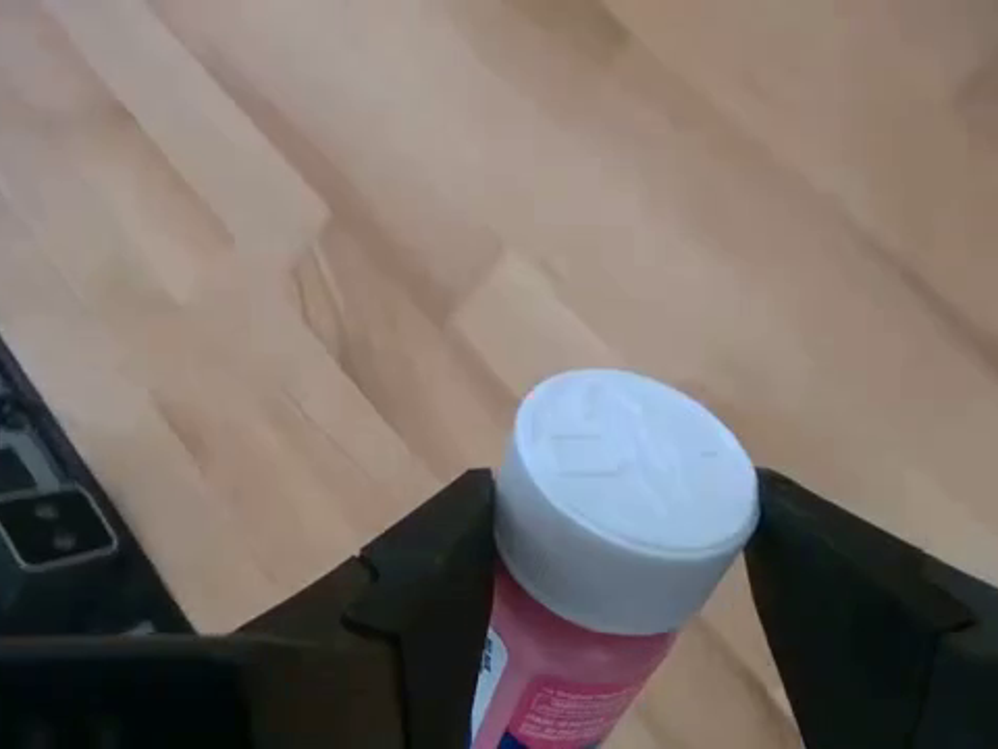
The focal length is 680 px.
Can you tell me the distance from the gripper's fingers to the pinkish bottle?
(A) 0.005 metres (B) 0.011 metres (C) 0.023 metres
=> C
Can you tell me the distance from the gripper's fingers to the white cap? (Unit: m)
=> 0.017 metres
